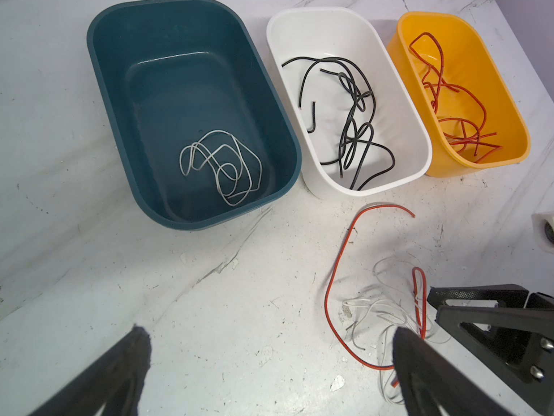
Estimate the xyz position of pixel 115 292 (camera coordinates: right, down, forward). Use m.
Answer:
(-0.160, 0.078, 0.240)

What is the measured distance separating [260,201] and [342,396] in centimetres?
21.4

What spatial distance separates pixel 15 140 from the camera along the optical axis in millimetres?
254

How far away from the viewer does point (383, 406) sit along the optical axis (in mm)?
271

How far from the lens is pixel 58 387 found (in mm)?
213

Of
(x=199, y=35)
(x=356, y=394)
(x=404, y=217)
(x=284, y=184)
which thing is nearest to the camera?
(x=284, y=184)

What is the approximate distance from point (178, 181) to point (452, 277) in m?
0.375

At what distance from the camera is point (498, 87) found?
0.376m

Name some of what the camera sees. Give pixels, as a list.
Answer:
- red cable (329,288)
- thin white cable (388,258)

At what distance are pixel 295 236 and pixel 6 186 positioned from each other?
30.5 cm

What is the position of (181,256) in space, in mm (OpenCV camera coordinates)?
(-103, 49, 263)

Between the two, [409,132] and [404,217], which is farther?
[404,217]

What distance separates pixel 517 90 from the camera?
19.27 inches

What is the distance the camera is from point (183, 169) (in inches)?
11.14

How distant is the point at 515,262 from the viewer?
369mm

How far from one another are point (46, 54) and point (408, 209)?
0.499 meters

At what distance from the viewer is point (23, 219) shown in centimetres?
23.8

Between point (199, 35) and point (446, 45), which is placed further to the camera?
point (446, 45)
